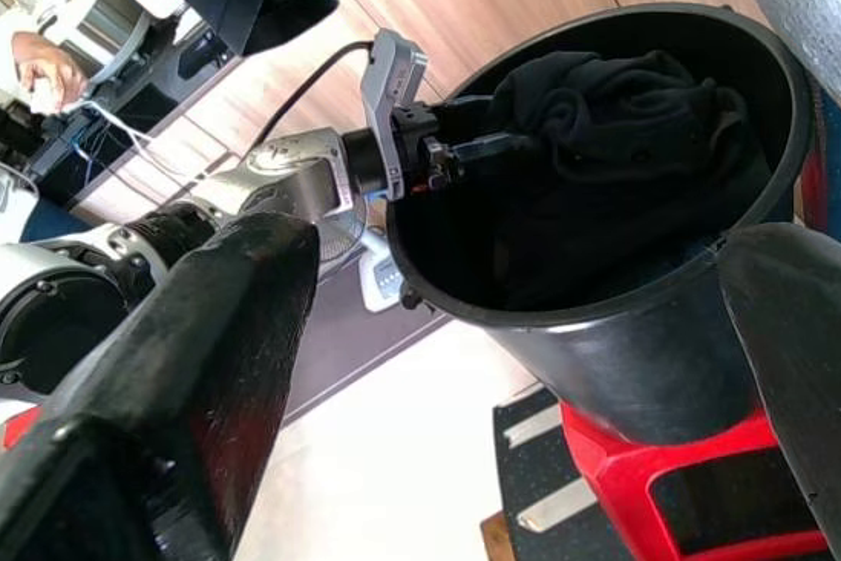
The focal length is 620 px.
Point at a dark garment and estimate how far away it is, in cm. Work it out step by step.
Position in the image: (656, 163)
Edges: (483, 199), (753, 134)
Span in pixels = √((753 - 483)² + (199 - 134)²) = 278 px
True span ≈ 19.8 cm
Depth = focal length × true span / span in pixels = 620 × 19.8 / 278 = 44.2 cm
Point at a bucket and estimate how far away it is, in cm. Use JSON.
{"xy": [648, 359], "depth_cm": 36.6}
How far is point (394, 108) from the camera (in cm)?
40.1
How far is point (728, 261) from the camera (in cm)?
9.6
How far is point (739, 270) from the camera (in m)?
0.093
